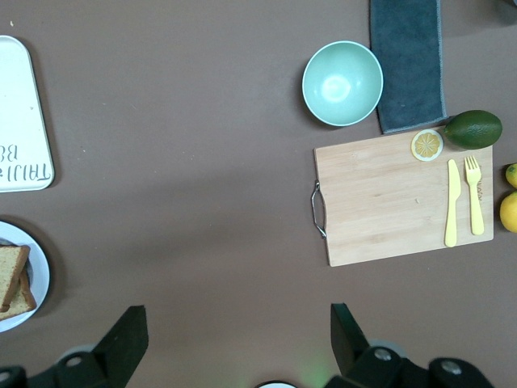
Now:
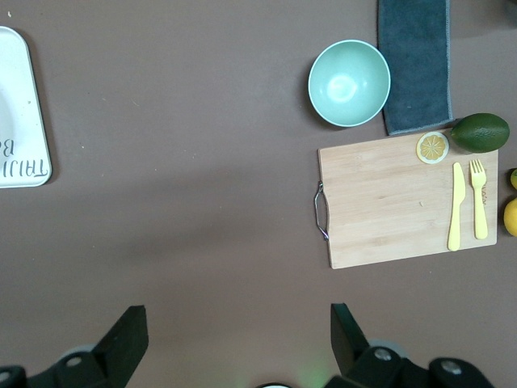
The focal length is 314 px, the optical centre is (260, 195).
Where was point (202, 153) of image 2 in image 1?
[200, 154]
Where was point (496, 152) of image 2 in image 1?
[490, 148]
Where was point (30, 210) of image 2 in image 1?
[34, 213]
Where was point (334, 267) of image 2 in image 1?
[332, 264]
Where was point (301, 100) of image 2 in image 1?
[296, 101]
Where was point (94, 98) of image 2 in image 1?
[94, 103]
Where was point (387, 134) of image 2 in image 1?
[381, 133]
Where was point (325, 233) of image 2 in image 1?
[323, 231]
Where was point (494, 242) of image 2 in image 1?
[491, 238]
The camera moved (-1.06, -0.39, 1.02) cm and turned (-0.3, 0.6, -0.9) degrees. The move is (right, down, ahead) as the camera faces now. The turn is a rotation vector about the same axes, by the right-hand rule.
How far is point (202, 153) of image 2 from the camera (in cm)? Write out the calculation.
Match in image 1: (200, 154)
Lens distortion: small
With the camera's turn undone = (200, 154) rotated by (0.3, -0.6, 0.9) degrees = (197, 151)
Shift in x = 197 - 202 = -5 px, too small to triangulate
Depth ~ 56.5 cm
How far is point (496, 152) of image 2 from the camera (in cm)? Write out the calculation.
Match in image 1: (490, 148)
Lens distortion: small
With the camera's turn undone = (490, 148) rotated by (0.3, -0.6, 0.9) degrees = (486, 150)
Shift in x = 486 - 496 = -10 px
Pixels from centre = 486 - 260 = 226 px
Depth = (focal length * move right - pixels from centre * move ahead) / shift = (314 * (-1.06) - 226 * 1.02) / (-10) = (-332.84 - 230.52) / (-10) = -563.36 / (-10) = 56.3 cm
